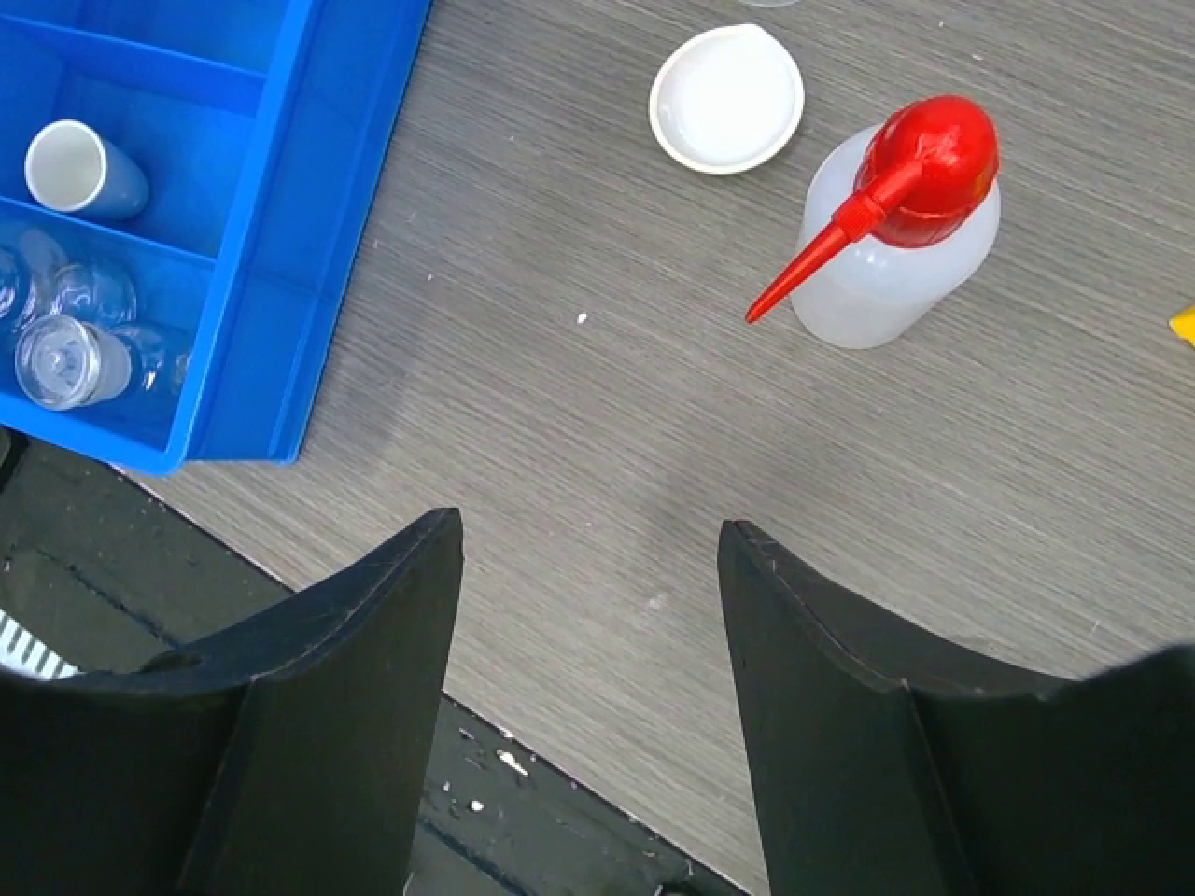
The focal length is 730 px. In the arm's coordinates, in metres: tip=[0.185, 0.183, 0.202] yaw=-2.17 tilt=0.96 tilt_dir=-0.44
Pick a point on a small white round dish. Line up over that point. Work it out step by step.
Small white round dish: pixel (729, 94)
Spot straight below the gripper: (681, 514)
Offset right in the picture ≈ 0.024 m
Offset up in the picture ≈ 0.185 m
Picture right, in the arm's axes = (cos(yaw), sin(yaw)) = (cos(-2.17), sin(-2.17)) = (-0.564, -0.826)
Picture up, in the arm's axes = (-sin(yaw), cos(yaw)) = (0.826, -0.564)
Move = offset right × picture right + offset up × picture up = 0.024 × (-0.564, -0.826) + 0.185 × (0.826, -0.564) = (0.139, -0.124) m
Goal = tip + move = (0.185, 0.183) + (0.139, -0.124) = (0.324, 0.059) m
Distance to move = √(0.139² + (-0.124)²) = 0.186 m
Already lined up (within 0.02 m)? 0.186 ≥ 0.02, so no
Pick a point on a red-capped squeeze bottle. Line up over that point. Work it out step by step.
Red-capped squeeze bottle: pixel (902, 204)
Spot straight below the gripper: (681, 514)
Offset right in the picture ≈ 0.072 m
Offset up in the picture ≈ 0.084 m
Picture right, in the arm's axes = (cos(yaw), sin(yaw)) = (cos(-2.17), sin(-2.17)) = (-0.564, -0.826)
Picture up, in the arm's axes = (-sin(yaw), cos(yaw)) = (0.826, -0.564)
Move = offset right × picture right + offset up × picture up = 0.072 × (-0.564, -0.826) + 0.084 × (0.826, -0.564) = (0.029, -0.107) m
Goal = tip + move = (0.185, 0.183) + (0.029, -0.107) = (0.214, 0.076) m
Distance to move = √(0.029² + (-0.107)²) = 0.111 m
Already lined up (within 0.02 m)? 0.111 ≥ 0.02, so no
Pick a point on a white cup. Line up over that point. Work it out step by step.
White cup: pixel (77, 172)
Spot straight below the gripper: (681, 514)
Offset right in the picture ≈ -0.290 m
Offset up in the picture ≈ 0.164 m
Picture right, in the arm's axes = (cos(yaw), sin(yaw)) = (cos(-2.17), sin(-2.17)) = (-0.564, -0.826)
Picture up, in the arm's axes = (-sin(yaw), cos(yaw)) = (0.826, -0.564)
Move = offset right × picture right + offset up × picture up = -0.290 × (-0.564, -0.826) + 0.164 × (0.826, -0.564) = (0.299, 0.147) m
Goal = tip + move = (0.185, 0.183) + (0.299, 0.147) = (0.484, 0.330) m
Distance to move = √(0.299² + 0.147²) = 0.333 m
Already lined up (within 0.02 m)? 0.333 ≥ 0.02, so no
